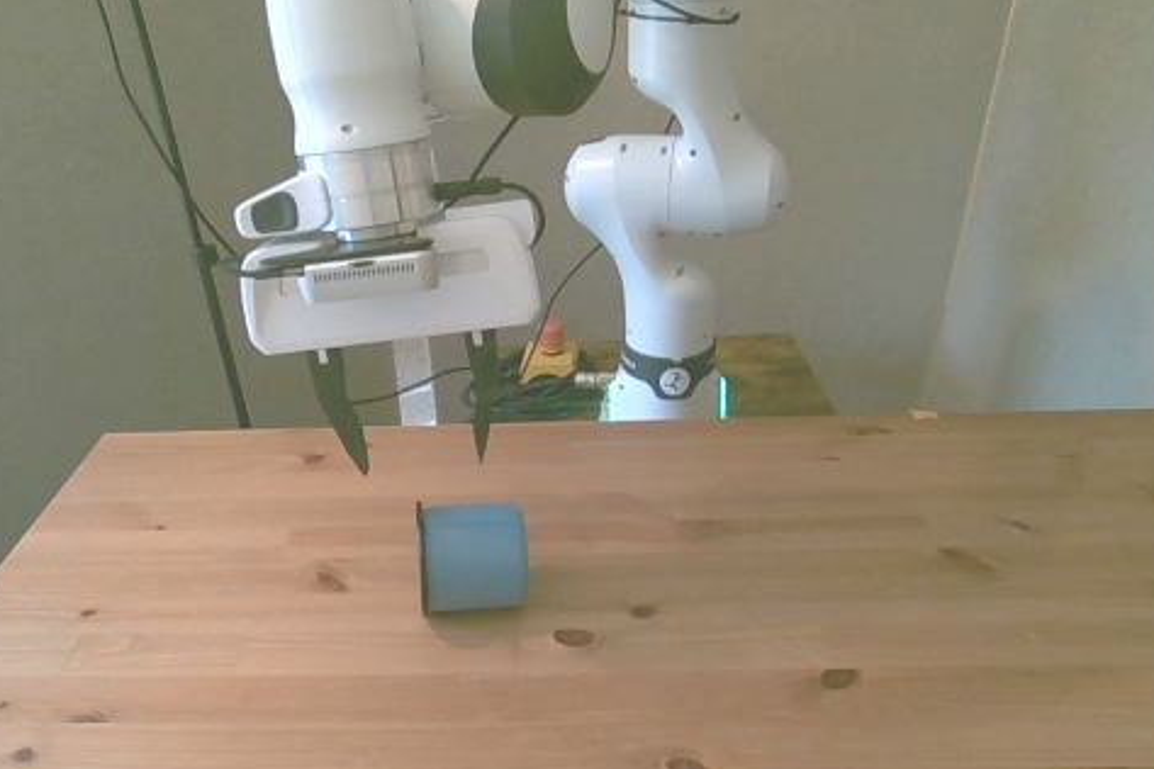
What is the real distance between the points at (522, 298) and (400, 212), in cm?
9.5
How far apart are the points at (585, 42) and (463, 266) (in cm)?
15.3
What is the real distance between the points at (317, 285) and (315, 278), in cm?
0.5
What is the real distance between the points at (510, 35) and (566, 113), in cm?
6.6
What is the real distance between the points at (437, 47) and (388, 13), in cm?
4.8
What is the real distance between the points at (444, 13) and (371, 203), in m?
0.125
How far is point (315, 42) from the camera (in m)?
0.541
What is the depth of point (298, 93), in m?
0.562
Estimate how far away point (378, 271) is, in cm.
62.2
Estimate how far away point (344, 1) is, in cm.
53.3
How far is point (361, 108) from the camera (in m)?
0.559
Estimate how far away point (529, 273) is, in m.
0.617
